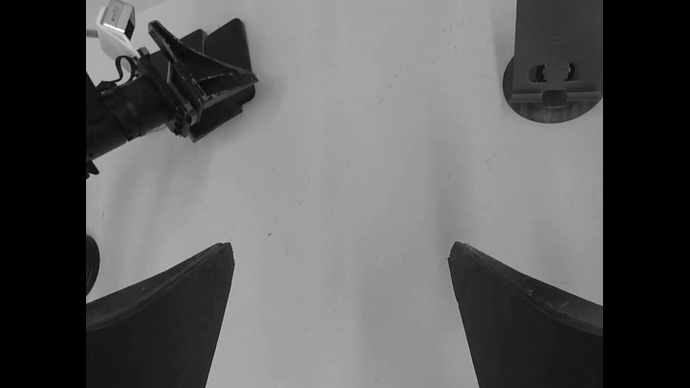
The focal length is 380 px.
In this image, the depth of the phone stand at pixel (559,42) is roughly 30.6 cm.
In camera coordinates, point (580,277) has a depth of 32.7 cm.
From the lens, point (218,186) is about 52.7 cm away.
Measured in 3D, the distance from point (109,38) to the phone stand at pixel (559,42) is 45.6 cm.
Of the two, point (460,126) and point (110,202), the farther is point (110,202).
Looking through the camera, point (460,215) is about 38.2 cm away.
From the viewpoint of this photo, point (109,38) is 42.4 cm away.
